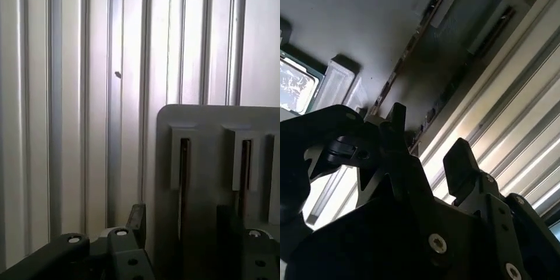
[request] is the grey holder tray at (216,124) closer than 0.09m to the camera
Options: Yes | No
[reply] No
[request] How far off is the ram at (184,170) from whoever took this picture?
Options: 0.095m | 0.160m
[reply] 0.160m
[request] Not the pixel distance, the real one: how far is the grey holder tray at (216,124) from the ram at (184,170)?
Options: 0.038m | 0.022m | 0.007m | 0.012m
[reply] 0.038m
